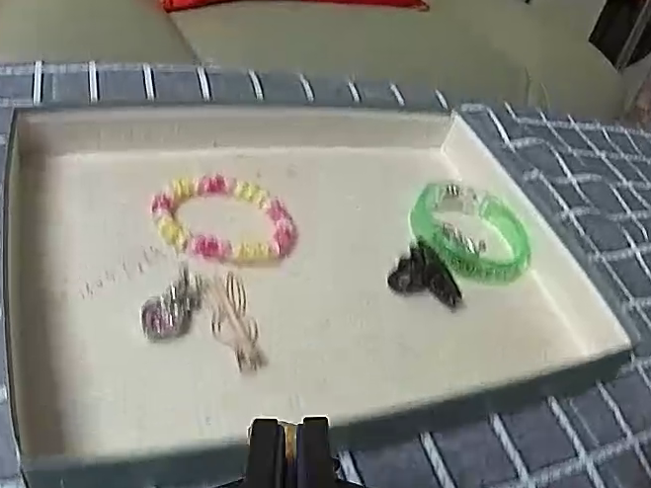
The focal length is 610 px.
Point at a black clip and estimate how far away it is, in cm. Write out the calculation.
Pixel: (425, 282)
Opposite edges: (399, 258), (458, 306)
Apparent size = √((458 - 399)² + (306 - 258)²) = 76 px
Real size ≈ 3.9 cm
Distance = focal length · real size / apparent size = 610 · 3.9 / 76 = 31.3 cm
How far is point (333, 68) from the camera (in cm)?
69.1
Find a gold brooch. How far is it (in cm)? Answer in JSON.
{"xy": [237, 331], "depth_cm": 26.4}
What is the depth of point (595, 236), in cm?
39.6
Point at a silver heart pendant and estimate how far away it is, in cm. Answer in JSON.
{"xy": [168, 311], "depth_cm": 25.9}
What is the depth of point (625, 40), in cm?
147.2
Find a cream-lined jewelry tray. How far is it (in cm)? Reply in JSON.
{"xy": [138, 479], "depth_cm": 19.7}
